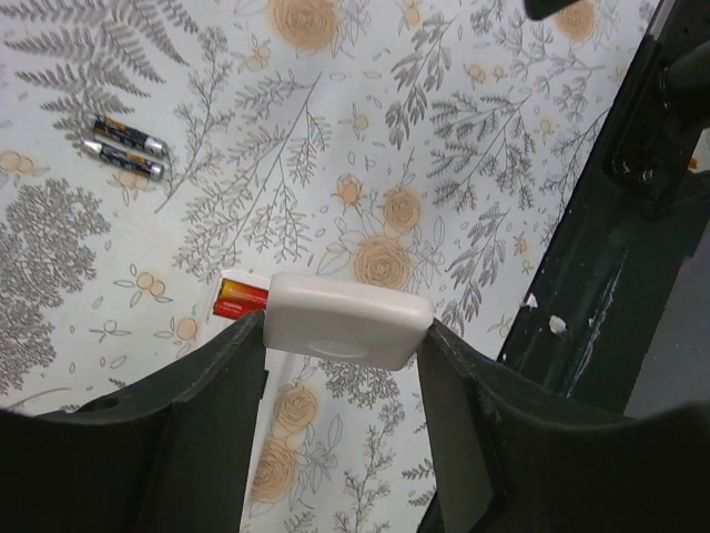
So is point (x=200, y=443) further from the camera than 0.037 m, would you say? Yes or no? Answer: Yes.
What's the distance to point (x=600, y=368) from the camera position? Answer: That's 33.5 cm.
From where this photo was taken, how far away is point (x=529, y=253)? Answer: About 32.2 cm.
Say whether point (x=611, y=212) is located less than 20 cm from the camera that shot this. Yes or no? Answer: No.
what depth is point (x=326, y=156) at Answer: About 28.4 cm.
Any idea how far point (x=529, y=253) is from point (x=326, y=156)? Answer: Around 16.6 cm.
